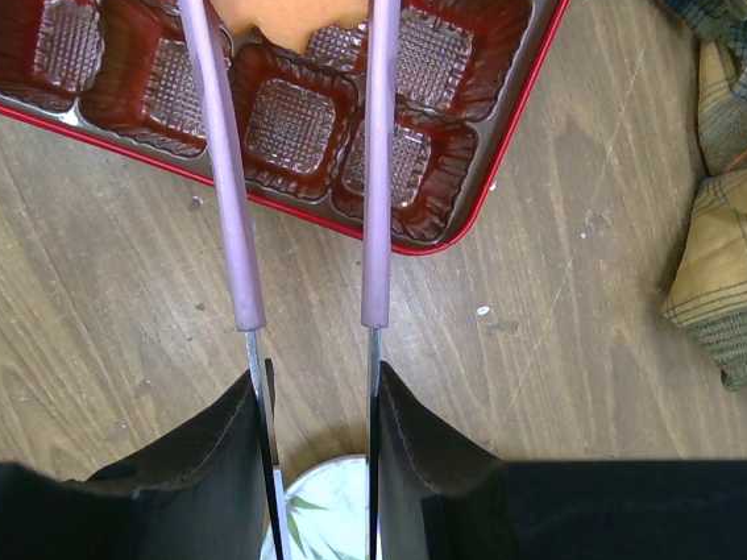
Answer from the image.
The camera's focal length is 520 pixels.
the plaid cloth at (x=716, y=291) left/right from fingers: 161 mm right
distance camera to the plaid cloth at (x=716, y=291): 212 mm
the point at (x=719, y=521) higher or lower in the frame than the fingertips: lower
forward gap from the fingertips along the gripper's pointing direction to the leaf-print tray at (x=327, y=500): 12 mm
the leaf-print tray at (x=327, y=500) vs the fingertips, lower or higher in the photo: lower
